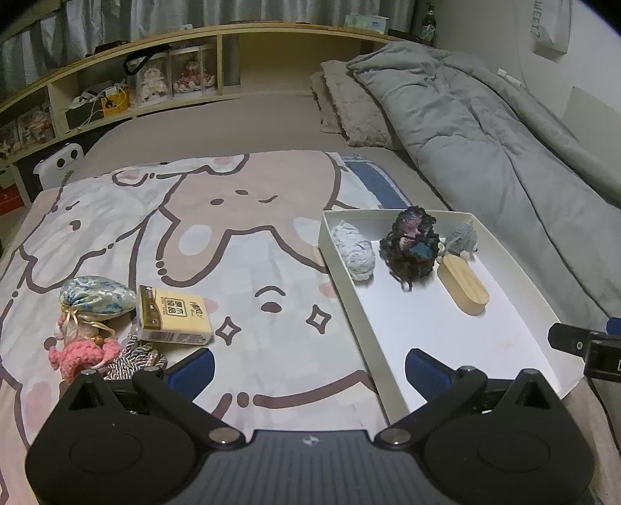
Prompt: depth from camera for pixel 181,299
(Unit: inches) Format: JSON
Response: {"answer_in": 10.9}

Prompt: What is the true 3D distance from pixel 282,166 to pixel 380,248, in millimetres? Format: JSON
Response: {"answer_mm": 269}

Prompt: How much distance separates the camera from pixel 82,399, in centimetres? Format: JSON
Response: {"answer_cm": 6.7}

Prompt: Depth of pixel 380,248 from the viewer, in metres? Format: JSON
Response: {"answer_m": 0.379}

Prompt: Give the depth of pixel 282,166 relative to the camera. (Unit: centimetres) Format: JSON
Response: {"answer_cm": 52.1}

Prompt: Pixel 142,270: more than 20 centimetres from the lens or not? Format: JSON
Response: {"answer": true}

